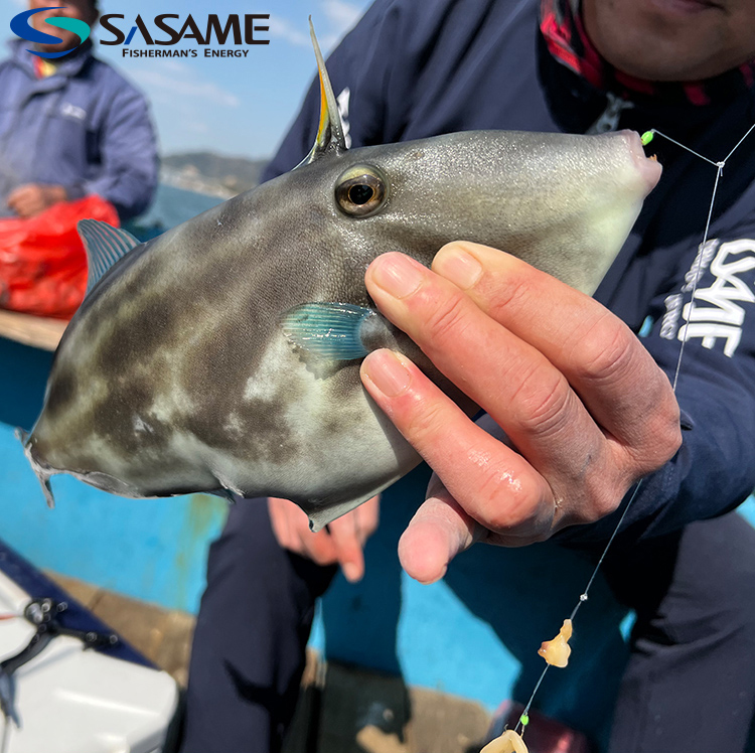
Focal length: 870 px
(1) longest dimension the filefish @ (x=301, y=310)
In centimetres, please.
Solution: I make the filefish @ (x=301, y=310) about 21.0 cm.
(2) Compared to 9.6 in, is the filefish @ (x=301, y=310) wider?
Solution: No.
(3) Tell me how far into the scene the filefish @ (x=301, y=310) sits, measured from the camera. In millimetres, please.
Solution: 258 mm.
